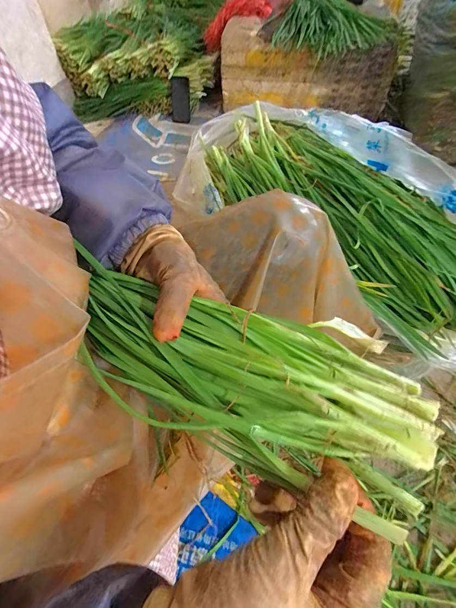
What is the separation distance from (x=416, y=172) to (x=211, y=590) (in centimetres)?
60.8

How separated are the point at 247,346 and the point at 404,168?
50.5 cm

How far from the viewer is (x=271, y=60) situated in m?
1.111

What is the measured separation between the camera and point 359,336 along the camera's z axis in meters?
0.238

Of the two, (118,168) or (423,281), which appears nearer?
(118,168)

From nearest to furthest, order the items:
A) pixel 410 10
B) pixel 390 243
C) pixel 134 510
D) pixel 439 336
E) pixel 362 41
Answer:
pixel 134 510
pixel 439 336
pixel 390 243
pixel 362 41
pixel 410 10

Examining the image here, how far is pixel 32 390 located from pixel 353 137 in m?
0.616

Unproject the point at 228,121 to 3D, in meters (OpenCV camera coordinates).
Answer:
(0.001, -0.365, 0.636)

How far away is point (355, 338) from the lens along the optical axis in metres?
0.239

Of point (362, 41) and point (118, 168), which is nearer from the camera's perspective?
point (118, 168)

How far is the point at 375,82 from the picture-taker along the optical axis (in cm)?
109.9

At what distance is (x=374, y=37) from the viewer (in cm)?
96.2

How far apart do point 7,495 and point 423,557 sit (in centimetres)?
63.3

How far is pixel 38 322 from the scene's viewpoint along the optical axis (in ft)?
0.576

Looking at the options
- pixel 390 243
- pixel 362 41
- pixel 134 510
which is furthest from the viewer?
pixel 362 41

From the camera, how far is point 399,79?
1248mm

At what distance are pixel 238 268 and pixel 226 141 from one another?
47.7 centimetres

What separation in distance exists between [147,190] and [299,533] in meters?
0.293

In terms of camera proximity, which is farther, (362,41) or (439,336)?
(362,41)

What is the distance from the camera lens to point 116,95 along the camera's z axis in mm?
1218

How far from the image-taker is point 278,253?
30.9cm

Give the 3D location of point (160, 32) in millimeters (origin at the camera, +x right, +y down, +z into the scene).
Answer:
(-263, -1061, 1249)

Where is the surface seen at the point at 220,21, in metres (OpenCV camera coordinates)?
(-0.027, -1.024, 1.156)
